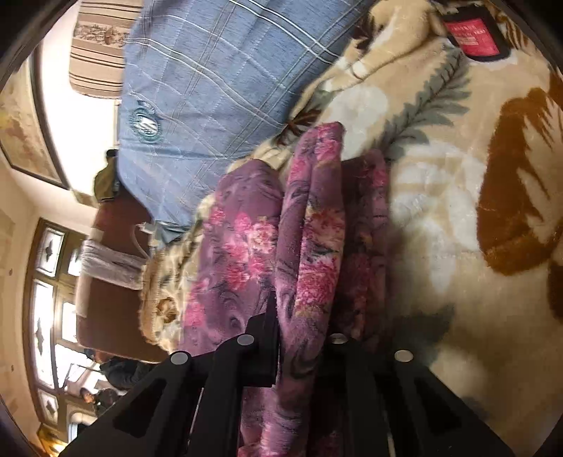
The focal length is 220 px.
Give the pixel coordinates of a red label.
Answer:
(472, 35)

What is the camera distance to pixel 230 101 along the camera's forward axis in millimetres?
308

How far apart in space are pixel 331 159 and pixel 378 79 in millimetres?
146

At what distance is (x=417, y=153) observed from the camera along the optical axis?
11.2 cm

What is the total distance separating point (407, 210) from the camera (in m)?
0.113

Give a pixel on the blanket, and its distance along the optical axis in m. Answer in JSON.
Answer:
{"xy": [457, 218], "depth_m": 0.088}

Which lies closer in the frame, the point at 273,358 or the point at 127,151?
the point at 273,358

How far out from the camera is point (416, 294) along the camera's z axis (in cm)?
10.1

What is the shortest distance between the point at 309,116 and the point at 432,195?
210 millimetres

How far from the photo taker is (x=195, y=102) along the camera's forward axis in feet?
1.078

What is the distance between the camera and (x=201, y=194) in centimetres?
56.8

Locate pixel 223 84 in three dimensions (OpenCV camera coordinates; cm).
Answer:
(-10.4, -26.2, 28.5)

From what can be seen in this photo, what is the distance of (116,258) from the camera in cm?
77.5

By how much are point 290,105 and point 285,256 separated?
273 millimetres

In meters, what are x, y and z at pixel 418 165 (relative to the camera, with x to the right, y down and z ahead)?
(0.083, -0.047, 0.110)

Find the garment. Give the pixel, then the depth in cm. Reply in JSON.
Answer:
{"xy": [310, 225], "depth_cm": 9.8}

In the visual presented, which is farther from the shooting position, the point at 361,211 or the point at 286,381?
the point at 361,211

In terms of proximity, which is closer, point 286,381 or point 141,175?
point 286,381

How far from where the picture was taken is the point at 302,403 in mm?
67

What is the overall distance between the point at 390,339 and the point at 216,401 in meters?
0.101
